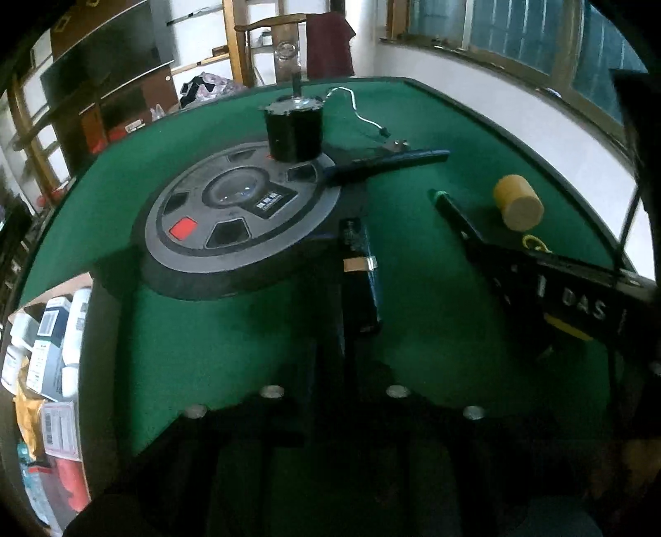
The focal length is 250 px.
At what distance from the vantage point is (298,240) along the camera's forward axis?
167 millimetres

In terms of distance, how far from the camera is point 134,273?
0.157m

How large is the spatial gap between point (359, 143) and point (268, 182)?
0.373 ft

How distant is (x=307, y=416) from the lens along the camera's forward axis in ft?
0.229

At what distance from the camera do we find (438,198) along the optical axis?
0.183 meters

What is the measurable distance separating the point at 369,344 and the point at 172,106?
216.0 centimetres

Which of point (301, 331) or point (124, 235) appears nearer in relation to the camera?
point (301, 331)

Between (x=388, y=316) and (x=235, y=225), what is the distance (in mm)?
126

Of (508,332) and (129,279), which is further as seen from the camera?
(129,279)

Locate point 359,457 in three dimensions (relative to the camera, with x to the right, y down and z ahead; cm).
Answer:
(1.3, 8.1, 9.6)

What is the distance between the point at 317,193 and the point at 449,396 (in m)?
0.170

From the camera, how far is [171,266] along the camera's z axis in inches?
6.23

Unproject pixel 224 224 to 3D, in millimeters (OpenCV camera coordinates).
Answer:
(-81, -43, 179)

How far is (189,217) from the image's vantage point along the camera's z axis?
18.6 cm

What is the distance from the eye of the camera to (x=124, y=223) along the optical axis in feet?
0.637

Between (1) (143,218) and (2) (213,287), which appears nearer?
(2) (213,287)

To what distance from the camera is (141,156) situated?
28.8 centimetres

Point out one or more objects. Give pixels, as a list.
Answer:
- gold band [357, 264]
